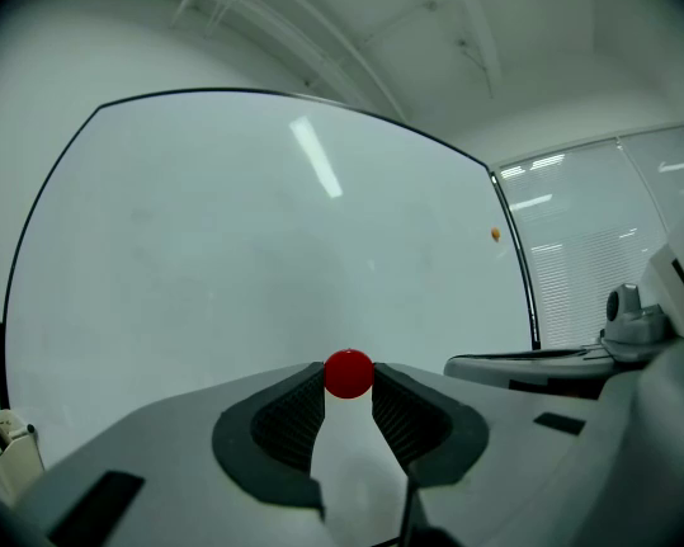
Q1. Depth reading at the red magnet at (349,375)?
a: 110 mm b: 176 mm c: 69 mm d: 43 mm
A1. a

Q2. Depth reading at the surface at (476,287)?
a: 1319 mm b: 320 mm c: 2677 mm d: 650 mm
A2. b

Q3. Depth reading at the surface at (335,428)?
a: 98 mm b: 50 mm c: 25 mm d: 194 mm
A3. d

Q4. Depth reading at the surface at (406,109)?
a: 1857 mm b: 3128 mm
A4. a

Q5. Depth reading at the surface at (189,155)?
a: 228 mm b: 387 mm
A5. a

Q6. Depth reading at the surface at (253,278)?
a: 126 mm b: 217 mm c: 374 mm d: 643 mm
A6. b

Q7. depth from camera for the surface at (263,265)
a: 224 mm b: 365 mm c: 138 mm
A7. a

